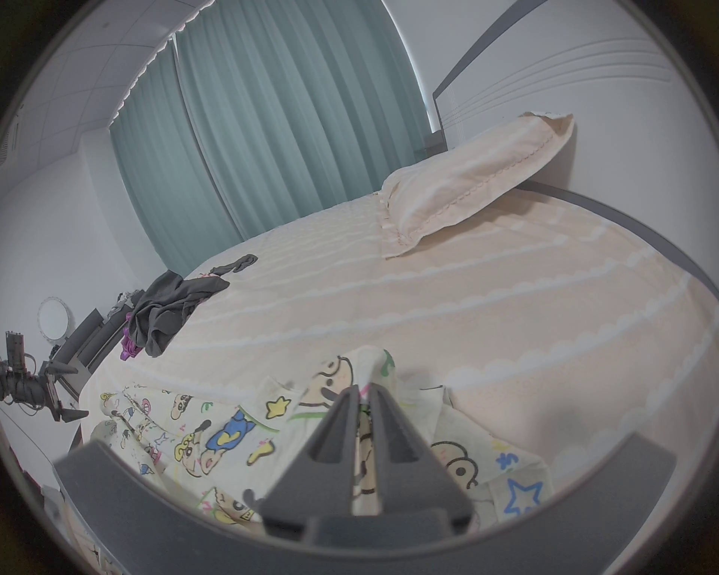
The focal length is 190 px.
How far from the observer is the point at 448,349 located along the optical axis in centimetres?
14.7

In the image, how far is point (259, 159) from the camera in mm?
1229

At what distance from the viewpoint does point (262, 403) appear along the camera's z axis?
12.5cm

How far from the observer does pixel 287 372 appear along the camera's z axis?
172 mm

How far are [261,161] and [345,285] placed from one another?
155.5 centimetres

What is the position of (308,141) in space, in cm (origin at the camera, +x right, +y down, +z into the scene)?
(-36.6, -104.2, 115.5)

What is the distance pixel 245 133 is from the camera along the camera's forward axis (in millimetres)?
1104

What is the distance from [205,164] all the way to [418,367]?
209.6cm

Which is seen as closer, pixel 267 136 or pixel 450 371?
pixel 450 371

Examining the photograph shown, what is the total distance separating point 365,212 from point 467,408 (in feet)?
2.008

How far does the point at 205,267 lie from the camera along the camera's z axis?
1071 millimetres

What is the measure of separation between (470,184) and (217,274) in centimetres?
84.9

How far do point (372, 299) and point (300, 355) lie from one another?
10.4 centimetres

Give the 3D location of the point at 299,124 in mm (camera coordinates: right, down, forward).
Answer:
(-427, -1154, 1085)

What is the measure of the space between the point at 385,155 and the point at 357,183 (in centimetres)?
29.3

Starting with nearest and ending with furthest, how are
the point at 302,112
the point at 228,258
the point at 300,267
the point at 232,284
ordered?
the point at 300,267, the point at 232,284, the point at 228,258, the point at 302,112

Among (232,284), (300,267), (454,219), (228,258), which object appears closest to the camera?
(454,219)

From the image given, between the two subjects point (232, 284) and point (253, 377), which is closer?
point (253, 377)

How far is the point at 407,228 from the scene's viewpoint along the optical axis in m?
0.321

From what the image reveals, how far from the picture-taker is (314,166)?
125.2cm

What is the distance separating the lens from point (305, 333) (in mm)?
216

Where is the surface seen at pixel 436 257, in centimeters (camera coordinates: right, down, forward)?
(11.2, -4.4, 27.0)

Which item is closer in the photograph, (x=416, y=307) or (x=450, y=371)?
(x=450, y=371)
